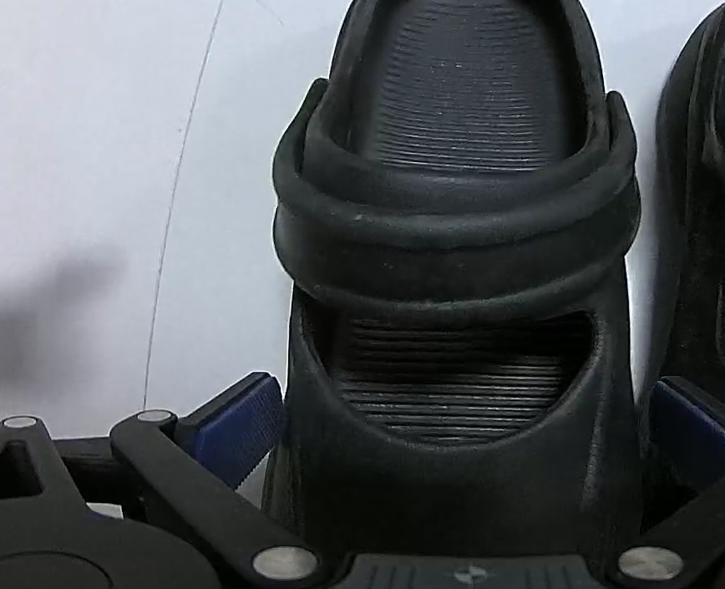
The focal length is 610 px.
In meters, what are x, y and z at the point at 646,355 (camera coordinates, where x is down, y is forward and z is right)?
(0.022, 0.195, 0.096)

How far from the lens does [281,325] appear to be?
0.220 metres

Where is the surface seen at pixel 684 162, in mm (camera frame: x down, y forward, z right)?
(-46, 193, 112)

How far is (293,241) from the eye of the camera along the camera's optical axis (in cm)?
12.7

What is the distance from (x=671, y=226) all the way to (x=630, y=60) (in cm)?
7.5

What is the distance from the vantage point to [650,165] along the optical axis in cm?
21.2

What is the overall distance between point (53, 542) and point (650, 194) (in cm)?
21.6

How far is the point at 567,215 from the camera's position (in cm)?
11.5

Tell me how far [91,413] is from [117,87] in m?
0.141

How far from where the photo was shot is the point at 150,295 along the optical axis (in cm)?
23.1

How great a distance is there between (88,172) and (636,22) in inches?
9.67

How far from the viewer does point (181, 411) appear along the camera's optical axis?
21.9 cm

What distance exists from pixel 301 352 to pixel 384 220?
0.115 feet

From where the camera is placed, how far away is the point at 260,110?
9.51 inches

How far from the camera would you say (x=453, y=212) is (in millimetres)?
113

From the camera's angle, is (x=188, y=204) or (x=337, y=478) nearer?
(x=337, y=478)

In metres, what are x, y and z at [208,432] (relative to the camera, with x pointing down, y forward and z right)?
(0.023, 0.101, -0.026)

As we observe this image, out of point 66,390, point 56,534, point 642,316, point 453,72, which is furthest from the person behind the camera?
point 66,390

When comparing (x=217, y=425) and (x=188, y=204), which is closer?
(x=217, y=425)

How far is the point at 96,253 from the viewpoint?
239mm

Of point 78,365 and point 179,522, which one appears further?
point 78,365

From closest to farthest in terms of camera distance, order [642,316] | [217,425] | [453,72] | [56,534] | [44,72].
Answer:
1. [56,534]
2. [217,425]
3. [453,72]
4. [642,316]
5. [44,72]

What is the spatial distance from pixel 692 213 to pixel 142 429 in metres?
0.166
